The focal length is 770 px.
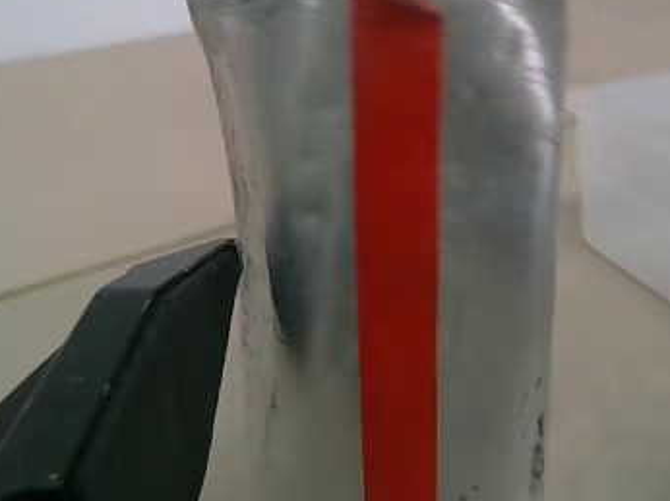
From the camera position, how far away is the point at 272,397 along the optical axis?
11.8 cm

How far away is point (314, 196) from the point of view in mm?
92

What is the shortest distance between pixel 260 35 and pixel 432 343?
0.147ft

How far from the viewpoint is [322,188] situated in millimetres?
91

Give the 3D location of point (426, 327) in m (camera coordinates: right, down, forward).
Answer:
(0.012, 0.010, 0.097)

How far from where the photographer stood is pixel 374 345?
0.324ft

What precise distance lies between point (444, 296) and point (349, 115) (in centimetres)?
2.6

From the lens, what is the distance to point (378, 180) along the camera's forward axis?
0.088 metres

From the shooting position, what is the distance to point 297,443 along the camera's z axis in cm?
11.7

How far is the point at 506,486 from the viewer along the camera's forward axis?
0.404ft

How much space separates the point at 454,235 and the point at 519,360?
0.099ft

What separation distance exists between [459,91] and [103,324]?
4.6cm

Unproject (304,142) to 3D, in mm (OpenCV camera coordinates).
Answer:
(-3, -13, 90)

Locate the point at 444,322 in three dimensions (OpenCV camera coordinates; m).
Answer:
(0.014, 0.009, 0.097)

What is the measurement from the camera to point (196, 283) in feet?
0.288

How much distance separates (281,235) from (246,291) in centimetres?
1.6

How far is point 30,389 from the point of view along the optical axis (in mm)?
71
